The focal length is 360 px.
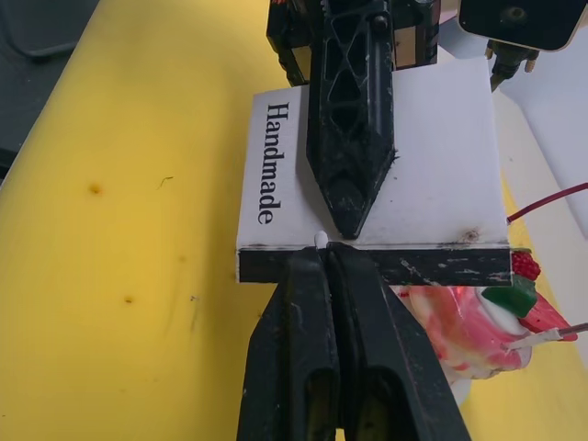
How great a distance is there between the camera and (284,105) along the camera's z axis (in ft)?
0.441

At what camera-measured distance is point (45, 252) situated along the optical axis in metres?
0.151

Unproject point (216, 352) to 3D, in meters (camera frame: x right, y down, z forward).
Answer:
(-0.037, 0.065, 0.172)

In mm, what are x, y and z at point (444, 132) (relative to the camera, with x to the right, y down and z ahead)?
(49, -27, 115)

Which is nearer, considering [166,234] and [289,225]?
[289,225]

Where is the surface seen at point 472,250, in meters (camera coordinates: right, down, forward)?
(0.051, 0.010, 0.101)

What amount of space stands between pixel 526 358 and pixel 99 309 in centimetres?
21.8

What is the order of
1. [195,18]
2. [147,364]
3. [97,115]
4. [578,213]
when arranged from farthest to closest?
[578,213], [195,18], [97,115], [147,364]

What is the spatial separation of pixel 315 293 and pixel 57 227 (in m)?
0.139

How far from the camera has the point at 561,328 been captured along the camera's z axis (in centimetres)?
17.3

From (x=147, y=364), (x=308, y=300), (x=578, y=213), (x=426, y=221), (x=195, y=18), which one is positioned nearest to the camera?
(x=308, y=300)

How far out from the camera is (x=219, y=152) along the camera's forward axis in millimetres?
228

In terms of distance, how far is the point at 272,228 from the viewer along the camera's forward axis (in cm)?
12.1

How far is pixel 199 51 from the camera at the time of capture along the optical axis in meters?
0.263

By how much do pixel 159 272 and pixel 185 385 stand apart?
5.3 cm

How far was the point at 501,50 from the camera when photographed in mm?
156

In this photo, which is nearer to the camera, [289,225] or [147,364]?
[289,225]

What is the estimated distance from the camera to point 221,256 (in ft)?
0.640

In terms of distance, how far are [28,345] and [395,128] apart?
0.512ft

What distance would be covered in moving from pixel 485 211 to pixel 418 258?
0.023m

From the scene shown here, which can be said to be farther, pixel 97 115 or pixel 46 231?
pixel 97 115

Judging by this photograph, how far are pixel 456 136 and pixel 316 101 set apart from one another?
47mm

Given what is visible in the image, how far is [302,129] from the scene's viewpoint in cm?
12.9
